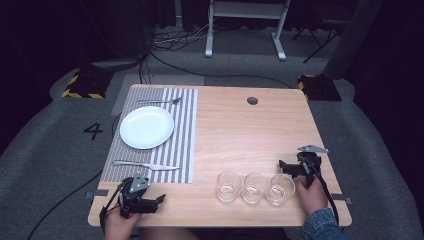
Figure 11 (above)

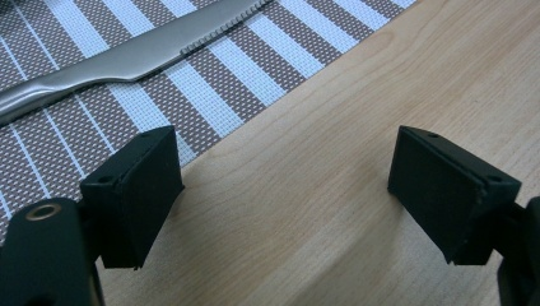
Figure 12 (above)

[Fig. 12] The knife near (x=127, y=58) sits 4.7 inches from the camera.
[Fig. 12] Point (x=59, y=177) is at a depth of 4.0 inches.
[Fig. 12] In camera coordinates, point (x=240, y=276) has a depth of 3.5 inches.
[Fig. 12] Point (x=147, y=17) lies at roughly 5.3 inches from the camera.
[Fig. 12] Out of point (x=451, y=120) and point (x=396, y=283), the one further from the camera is point (x=451, y=120).
